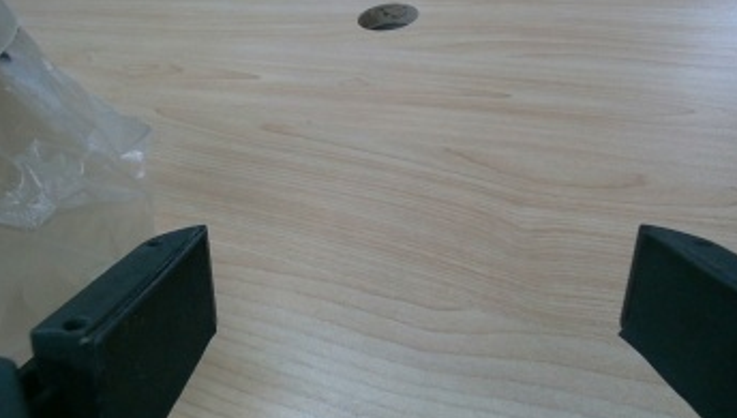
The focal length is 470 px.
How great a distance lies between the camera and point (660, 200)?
0.666 ft

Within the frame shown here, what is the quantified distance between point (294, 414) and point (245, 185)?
131mm

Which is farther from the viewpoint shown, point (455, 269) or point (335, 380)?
point (455, 269)

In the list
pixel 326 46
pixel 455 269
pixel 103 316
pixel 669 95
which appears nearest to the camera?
pixel 103 316

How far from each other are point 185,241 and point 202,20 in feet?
1.303

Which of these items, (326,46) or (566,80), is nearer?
(566,80)

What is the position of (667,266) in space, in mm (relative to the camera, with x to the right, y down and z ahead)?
(54, 10, 83)

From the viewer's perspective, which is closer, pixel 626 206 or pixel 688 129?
pixel 626 206

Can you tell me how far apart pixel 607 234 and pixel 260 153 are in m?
0.186

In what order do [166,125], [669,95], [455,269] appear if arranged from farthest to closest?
[166,125]
[669,95]
[455,269]

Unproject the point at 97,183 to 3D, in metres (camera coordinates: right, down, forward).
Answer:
(-0.077, -0.007, 0.132)

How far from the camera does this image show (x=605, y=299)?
0.174m

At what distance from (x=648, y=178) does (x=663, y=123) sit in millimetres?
46

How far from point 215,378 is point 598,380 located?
137mm

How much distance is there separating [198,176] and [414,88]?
0.141 metres

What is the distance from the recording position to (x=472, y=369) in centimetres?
16.2

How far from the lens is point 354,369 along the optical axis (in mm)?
169

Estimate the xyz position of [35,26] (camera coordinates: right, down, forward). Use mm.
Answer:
(-334, -183, 470)

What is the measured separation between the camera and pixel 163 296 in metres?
0.076

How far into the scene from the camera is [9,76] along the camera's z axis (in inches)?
4.74

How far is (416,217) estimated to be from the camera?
0.713 feet

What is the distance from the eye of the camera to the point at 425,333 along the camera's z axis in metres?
0.176

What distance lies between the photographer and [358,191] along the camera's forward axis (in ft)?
0.773
